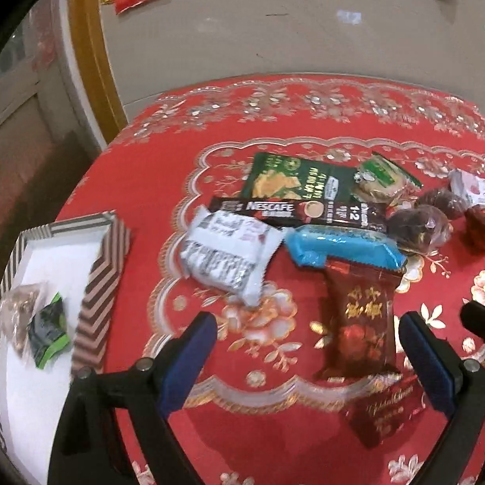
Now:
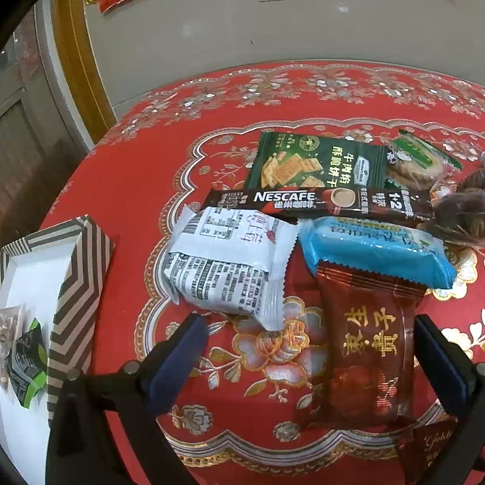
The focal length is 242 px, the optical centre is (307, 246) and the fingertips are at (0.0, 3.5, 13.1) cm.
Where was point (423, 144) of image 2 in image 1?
[390, 165]
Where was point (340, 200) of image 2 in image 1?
[311, 211]
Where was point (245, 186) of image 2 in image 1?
[240, 195]
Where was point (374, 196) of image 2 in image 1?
[338, 209]
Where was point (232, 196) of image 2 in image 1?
[230, 204]
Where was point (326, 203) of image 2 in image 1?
[301, 213]
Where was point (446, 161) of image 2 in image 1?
[408, 180]
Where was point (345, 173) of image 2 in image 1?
[318, 189]
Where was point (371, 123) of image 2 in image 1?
[352, 142]
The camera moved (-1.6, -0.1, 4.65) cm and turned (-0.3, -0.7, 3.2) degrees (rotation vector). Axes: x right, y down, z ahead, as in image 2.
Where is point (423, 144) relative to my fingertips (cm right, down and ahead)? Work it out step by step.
Same point in image 1: (390, 165)
Lens distortion: too large to triangulate
Estimated depth: about 16.9 cm
Right of the camera: about 9.6 cm
Down from the camera: about -8.4 cm
Offset = (right, down, depth) - fingertips = (9.6, -8.4, 16.9) - (0.0, 3.5, 13.1) = (9.6, -11.9, 3.8) cm
Would closing now pinch that exact spot? no
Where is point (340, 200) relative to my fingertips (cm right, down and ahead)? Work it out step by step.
Same point in image 1: (311, 211)
Lens distortion: small
With the camera's turn undone = (311, 211) rotated by (0.3, 0.7, -3.2) degrees = (312, 209)
Parallax in x = 312 - 340 = -28 px
Pixels from centre = 312 - 307 = 5 px
Depth = (focal length * move right - pixels from centre * move ahead) / parallax = (242 * (-1.6) - 5 * 4.65) / (-28) = (-387.2 - 23.25) / (-28) = -410.45 / (-28) = 14.7 cm
Right of the camera = (x - centre x) * depth / focal length = (340 - 307) * 14.7 / 242 = 2.0 cm
Down from the camera = (y - centre y) * depth / focal length = (200 - 246) * 14.7 / 242 = -2.8 cm
Offset = (right, down, depth) - fingertips = (2.0, -2.8, 14.7) - (0.0, 3.5, 13.1) = (2.0, -6.3, 1.6) cm
Would closing now pinch that exact spot? no
